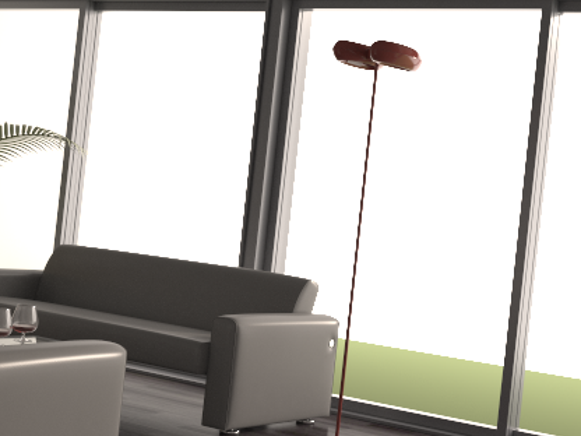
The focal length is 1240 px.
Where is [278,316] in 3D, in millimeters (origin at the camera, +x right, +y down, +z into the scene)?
(-52, 465, 5868)

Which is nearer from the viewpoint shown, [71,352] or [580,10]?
[71,352]

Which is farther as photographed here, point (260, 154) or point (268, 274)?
point (260, 154)

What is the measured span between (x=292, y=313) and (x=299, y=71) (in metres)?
1.59

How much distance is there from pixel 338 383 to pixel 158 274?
5.22 ft

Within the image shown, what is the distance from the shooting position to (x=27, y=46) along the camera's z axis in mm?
9732

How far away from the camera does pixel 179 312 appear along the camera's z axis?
6.56m

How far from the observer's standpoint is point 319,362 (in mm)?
6102

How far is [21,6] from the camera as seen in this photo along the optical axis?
828 centimetres

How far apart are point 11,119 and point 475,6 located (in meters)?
4.60

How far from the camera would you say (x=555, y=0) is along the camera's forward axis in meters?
6.03

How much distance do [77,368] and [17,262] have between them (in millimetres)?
6042

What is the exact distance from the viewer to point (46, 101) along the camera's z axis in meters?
9.94

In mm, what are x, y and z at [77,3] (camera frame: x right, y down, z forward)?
(-1332, -1351, 7965)

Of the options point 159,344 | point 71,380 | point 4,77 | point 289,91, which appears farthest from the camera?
point 4,77

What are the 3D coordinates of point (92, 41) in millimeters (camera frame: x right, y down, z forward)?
(-1242, -1120, 7999)

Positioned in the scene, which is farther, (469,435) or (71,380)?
(469,435)

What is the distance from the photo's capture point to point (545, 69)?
6.00m

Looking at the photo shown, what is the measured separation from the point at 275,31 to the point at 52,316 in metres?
2.01

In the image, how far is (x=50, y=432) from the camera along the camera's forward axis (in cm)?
389

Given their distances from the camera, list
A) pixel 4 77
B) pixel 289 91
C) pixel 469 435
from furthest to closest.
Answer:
pixel 4 77 > pixel 289 91 > pixel 469 435

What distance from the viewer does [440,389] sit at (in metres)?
7.93

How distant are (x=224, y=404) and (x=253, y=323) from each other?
386 mm
